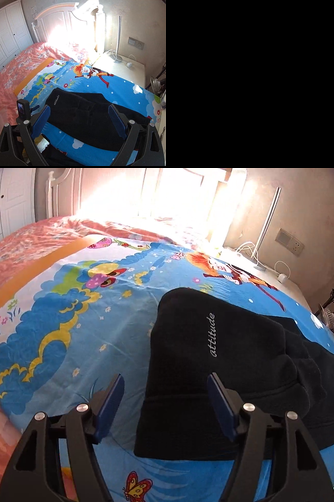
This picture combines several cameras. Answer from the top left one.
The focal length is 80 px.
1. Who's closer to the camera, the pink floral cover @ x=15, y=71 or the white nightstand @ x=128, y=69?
The white nightstand
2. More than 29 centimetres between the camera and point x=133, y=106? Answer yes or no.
Yes
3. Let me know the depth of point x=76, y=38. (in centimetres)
92.3 centimetres
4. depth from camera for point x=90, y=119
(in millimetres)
369 millimetres
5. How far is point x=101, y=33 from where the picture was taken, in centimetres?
70.6 centimetres
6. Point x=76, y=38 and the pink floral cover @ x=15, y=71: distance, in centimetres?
98.3 centimetres
